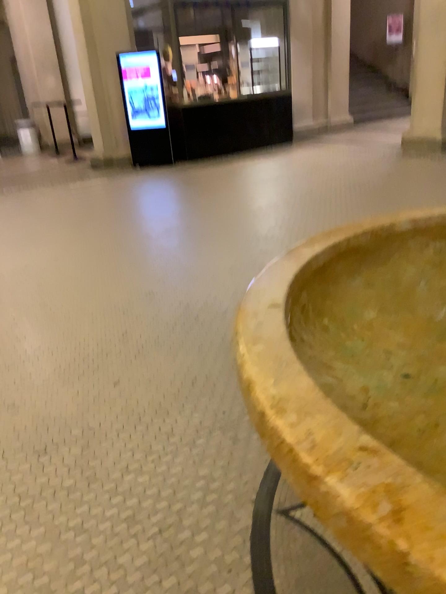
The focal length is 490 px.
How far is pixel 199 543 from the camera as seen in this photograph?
1.56 meters

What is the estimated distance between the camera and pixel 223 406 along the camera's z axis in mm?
2211

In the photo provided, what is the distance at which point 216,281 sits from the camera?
11.5 feet

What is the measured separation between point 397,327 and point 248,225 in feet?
10.2

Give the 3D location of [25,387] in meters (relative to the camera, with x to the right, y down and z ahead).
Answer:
(-0.99, 0.49, 2.48)

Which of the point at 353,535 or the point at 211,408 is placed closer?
the point at 353,535

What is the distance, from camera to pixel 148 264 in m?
3.88

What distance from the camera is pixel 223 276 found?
355cm

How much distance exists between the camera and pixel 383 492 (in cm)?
71

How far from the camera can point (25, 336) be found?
118 inches

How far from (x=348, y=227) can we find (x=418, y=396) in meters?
0.84

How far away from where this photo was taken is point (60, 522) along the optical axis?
1.69m

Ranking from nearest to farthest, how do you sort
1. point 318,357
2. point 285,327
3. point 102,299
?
1. point 318,357
2. point 285,327
3. point 102,299

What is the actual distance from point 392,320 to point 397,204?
3391mm

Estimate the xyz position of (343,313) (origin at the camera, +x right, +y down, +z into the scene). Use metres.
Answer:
(0.36, 0.07, 1.47)

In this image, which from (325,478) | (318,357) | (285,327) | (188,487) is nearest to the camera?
(325,478)

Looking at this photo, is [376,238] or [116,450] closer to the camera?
[376,238]

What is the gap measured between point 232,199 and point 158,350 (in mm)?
2659

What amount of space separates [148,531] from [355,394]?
35.4 inches

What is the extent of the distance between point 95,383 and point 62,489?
2.29 feet

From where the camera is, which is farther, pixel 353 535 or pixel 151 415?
pixel 151 415

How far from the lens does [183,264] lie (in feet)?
12.5

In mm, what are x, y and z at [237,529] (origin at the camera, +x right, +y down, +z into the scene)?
(49, 778, 1604)
